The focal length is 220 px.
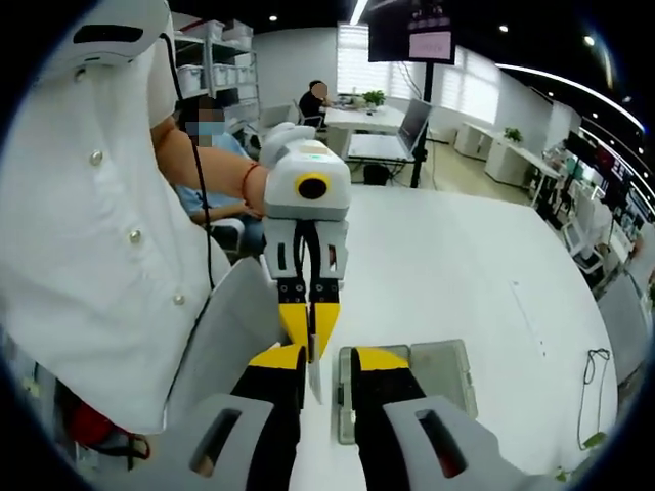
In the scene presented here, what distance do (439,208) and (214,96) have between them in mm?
2129

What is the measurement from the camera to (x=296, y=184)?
160mm

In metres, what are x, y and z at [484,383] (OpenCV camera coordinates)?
(0.303, 0.256, 0.276)

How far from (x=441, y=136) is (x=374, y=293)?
5.106 metres

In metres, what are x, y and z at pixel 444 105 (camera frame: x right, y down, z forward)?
(2.585, -3.209, 3.485)

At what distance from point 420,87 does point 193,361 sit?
5.287 meters

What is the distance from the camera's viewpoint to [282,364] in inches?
3.26

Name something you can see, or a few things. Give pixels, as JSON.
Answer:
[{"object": "divider", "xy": [315, 382]}]

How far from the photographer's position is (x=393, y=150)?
0.816 m

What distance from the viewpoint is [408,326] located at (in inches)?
15.22

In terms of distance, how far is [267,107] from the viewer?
212.5 centimetres

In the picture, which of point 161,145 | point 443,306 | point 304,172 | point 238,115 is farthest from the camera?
point 238,115

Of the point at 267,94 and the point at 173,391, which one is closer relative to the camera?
the point at 173,391

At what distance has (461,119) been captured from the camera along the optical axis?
3546 millimetres

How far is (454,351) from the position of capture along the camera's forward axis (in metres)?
0.314

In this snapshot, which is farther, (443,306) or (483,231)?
(483,231)

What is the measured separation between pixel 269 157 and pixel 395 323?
1.201ft

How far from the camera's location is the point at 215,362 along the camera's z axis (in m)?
0.243
